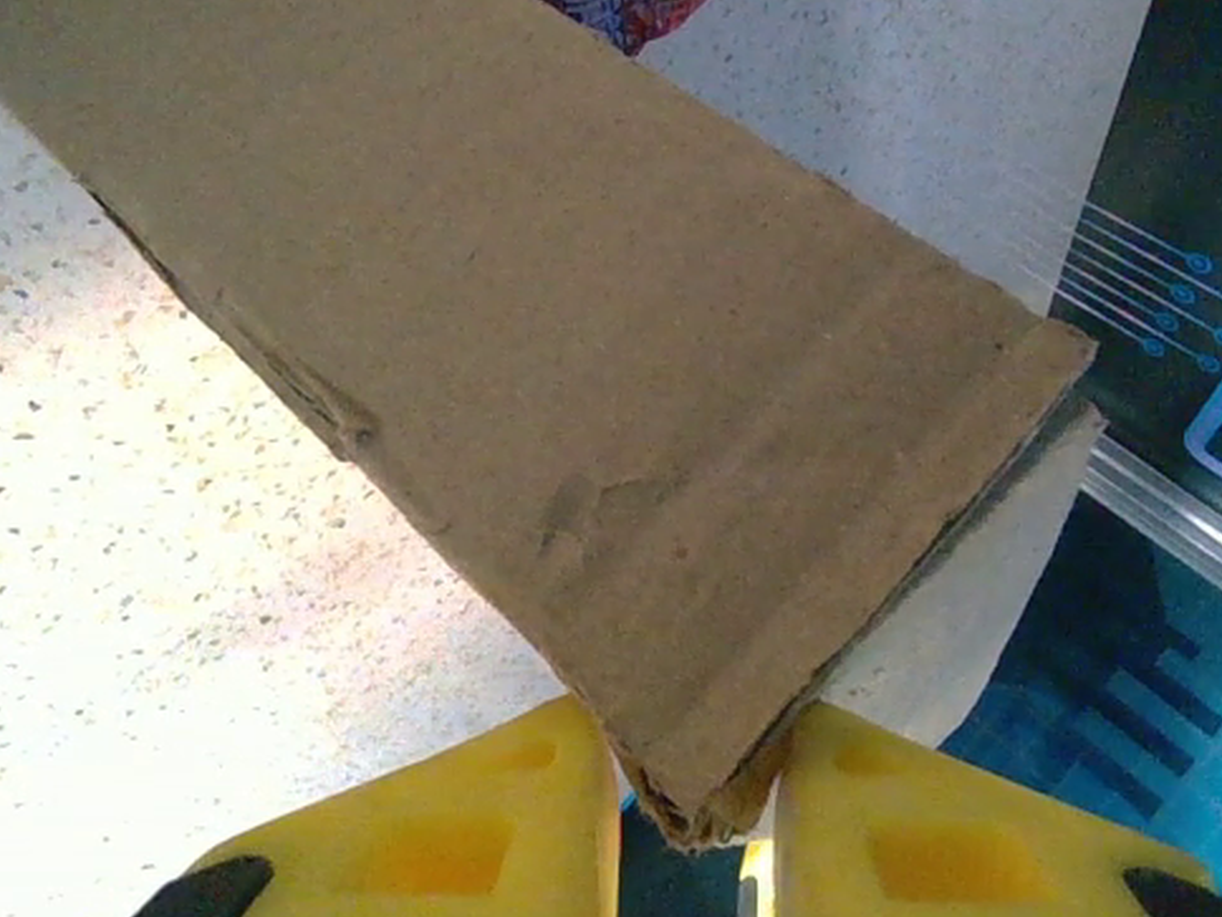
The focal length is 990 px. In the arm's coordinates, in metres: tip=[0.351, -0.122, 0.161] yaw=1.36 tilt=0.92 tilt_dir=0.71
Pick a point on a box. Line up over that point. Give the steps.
Box: pixel (556, 377)
Going straight down, the gripper lands at: (1, 72)
Gap right in the picture ≈ 0.013 m
Gap up in the picture ≈ 0.021 m, after correcting for the viewing angle (in raw pixels, the point is below the landing spot)
Picture right, in the arm's axes = (cos(yaw), sin(yaw)) = (cos(1.36), sin(1.36)) = (0.209, 0.978)
Picture up, in the arm's axes = (-sin(yaw), cos(yaw)) = (-0.978, 0.209)
Move = gap right × picture right + gap up × picture up = 0.013 × (0.209, 0.978) + 0.021 × (-0.978, 0.209) = (-0.018, 0.017) m
Target = tip + move = (0.351, -0.122) + (-0.018, 0.017) = (0.333, -0.105) m
Length of the move = √((-0.018)² + 0.017²) = 0.025 m
Lined up already (within 0.02 m)? 0.025 ≥ 0.02, so no
